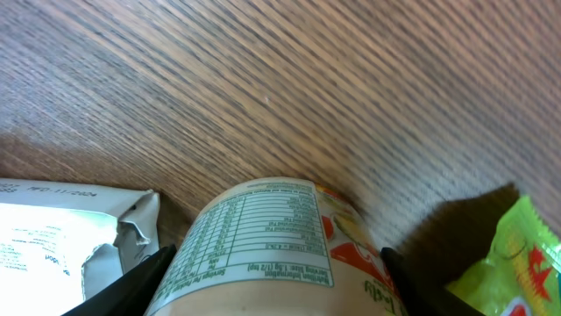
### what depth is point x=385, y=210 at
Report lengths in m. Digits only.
0.103

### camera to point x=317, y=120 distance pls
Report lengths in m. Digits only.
0.093

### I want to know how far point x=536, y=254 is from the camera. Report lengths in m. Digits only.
0.099

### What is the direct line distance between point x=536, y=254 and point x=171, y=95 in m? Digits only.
0.137

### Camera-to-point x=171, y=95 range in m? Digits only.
0.093

